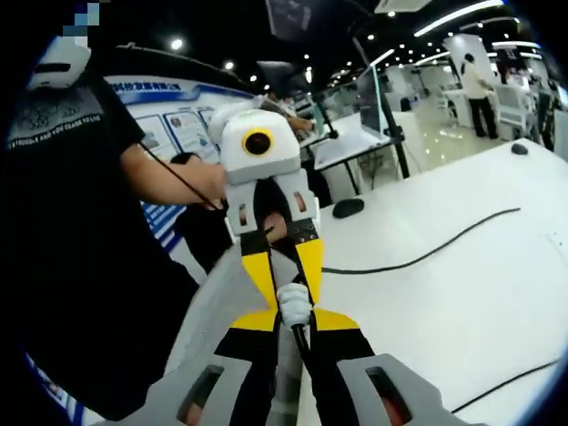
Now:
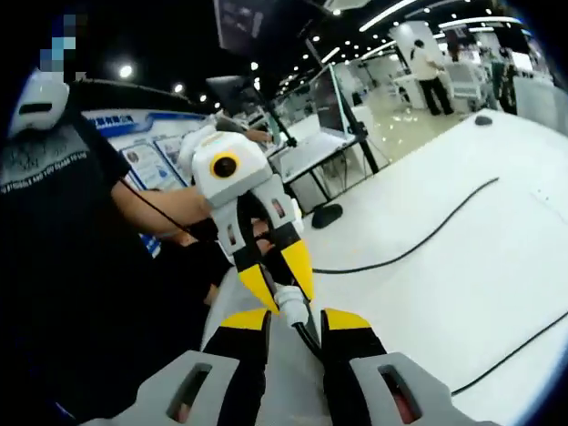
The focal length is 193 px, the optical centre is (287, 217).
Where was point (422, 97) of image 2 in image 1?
[470, 116]
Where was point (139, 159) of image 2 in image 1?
[182, 125]
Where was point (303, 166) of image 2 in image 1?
[337, 157]
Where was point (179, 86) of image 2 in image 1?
[230, 64]
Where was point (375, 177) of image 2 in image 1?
[404, 181]
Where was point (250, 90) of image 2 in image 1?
[300, 78]
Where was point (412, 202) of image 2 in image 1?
[432, 212]
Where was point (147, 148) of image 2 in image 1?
[191, 116]
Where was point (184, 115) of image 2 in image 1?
[232, 91]
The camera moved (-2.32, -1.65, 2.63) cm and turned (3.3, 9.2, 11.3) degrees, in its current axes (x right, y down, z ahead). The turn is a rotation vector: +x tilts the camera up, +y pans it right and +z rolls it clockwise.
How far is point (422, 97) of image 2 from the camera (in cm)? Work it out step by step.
Match in image 1: (470, 116)
Lens distortion: too large to triangulate
Depth by eye: about 244.2 cm
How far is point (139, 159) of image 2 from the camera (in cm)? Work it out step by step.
Match in image 1: (182, 125)
Lens distortion: too large to triangulate
Depth by eye: about 150.4 cm
